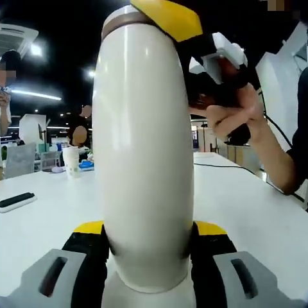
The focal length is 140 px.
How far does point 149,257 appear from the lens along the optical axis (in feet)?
0.219

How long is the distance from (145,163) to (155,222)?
1.28 inches

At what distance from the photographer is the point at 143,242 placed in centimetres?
6.7

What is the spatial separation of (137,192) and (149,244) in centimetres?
3.4

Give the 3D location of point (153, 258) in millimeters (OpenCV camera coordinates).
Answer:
(-1, 65, 67)

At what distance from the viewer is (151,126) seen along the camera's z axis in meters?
0.066

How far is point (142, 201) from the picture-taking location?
66 mm

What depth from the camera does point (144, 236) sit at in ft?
0.219

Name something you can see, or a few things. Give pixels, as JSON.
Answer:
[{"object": "water cup", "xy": [142, 160]}, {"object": "dark remote-like bar", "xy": [17, 201]}, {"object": "paper cup", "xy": [71, 160]}, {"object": "table", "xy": [258, 211]}]

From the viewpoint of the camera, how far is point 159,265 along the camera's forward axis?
67mm

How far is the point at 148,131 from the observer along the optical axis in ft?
0.216

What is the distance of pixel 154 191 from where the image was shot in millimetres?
67

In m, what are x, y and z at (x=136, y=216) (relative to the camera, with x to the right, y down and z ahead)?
(-0.010, 0.033, 0.067)
